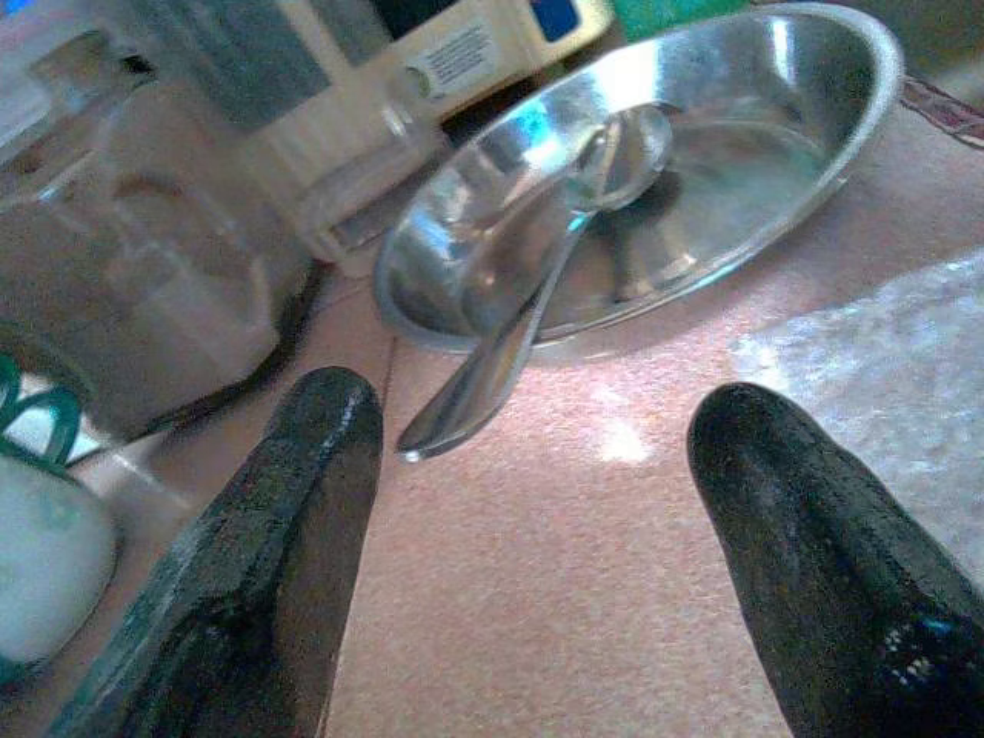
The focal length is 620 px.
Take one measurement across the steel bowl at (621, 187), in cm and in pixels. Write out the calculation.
Real size ≈ 15.4 cm
Edge pixels: (383, 316), (893, 42)
Size in the image = √((893 - 383)² + (316 - 42)²) = 579 px
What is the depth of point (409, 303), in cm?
19.7
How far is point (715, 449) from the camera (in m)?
0.093
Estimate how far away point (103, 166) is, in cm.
21.2
